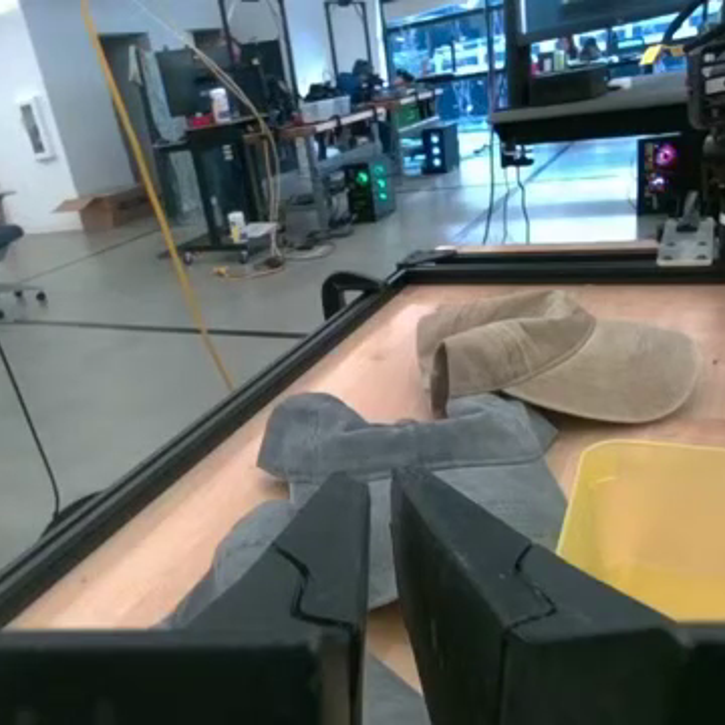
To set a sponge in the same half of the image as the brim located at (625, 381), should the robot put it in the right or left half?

Right

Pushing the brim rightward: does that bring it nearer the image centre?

No

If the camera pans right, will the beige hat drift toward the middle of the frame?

Yes

